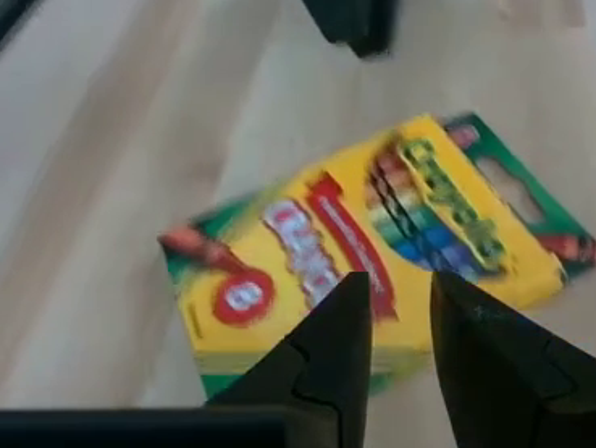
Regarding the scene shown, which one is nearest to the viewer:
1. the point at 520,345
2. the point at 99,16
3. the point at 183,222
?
the point at 520,345

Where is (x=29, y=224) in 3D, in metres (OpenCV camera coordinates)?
(-0.097, 0.000, 0.204)

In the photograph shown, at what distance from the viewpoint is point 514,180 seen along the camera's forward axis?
158mm

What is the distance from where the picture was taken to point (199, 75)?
0.23 meters

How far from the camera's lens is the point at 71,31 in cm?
27.4

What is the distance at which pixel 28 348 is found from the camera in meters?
0.17

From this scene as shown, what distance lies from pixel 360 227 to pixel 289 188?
0.095 ft

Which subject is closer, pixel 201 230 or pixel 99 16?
pixel 201 230

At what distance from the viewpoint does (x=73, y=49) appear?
0.27m

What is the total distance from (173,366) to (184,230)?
4.3cm

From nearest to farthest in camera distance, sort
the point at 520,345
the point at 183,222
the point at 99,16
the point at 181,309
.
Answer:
the point at 520,345
the point at 181,309
the point at 183,222
the point at 99,16

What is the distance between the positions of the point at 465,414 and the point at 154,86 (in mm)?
196

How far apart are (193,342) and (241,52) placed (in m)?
0.14

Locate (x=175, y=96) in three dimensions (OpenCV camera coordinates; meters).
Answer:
(-0.051, -0.054, 0.227)

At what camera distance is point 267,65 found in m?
0.23

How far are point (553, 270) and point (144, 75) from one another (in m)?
0.19

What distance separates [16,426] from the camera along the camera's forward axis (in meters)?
0.04

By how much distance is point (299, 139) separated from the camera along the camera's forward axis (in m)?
0.20

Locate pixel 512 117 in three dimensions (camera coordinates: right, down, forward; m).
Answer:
(0.076, -0.038, 0.178)

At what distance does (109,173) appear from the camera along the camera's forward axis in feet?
0.69

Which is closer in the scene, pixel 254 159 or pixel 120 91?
pixel 254 159

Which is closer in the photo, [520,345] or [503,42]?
[520,345]

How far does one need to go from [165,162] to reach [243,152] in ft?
0.10
